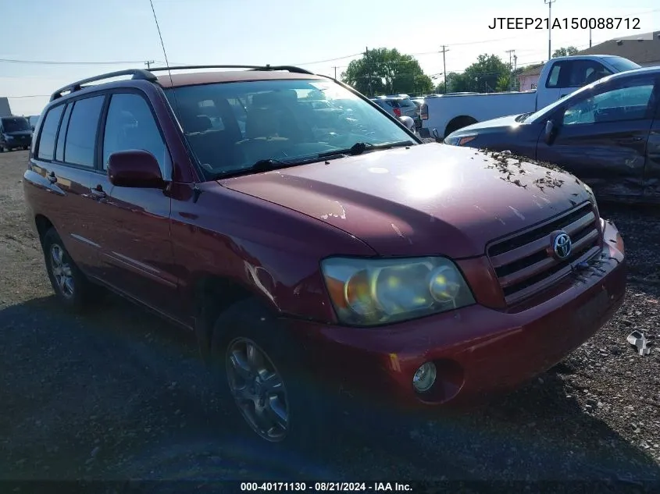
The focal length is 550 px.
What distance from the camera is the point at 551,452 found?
254cm

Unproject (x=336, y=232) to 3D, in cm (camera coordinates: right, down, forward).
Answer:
(2, -6, 218)

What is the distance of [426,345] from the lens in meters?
2.02

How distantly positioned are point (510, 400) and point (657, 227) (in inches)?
142

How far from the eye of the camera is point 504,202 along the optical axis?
8.06 feet

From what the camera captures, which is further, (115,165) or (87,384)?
(87,384)

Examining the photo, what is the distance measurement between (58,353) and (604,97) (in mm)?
5899

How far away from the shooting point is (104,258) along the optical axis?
3.83 m

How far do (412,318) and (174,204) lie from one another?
1.45 m

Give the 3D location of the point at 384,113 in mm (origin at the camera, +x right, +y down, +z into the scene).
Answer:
(404, -987, 4098)

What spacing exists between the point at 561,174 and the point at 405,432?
164 centimetres

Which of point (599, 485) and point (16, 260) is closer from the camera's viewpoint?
point (599, 485)

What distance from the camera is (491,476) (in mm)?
2434

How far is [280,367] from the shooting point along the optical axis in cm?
232

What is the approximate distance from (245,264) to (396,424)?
3.04ft

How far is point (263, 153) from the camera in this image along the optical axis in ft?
10.2

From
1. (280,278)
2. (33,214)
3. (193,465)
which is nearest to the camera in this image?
(280,278)

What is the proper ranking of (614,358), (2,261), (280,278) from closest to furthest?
(280,278) < (614,358) < (2,261)

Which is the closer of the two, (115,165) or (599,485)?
(599,485)

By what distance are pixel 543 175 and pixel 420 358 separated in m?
1.46

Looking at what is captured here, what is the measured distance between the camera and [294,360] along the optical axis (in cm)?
225

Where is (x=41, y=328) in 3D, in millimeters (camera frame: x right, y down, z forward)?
(-2408, 683, 4621)

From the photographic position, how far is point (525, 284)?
2314 mm
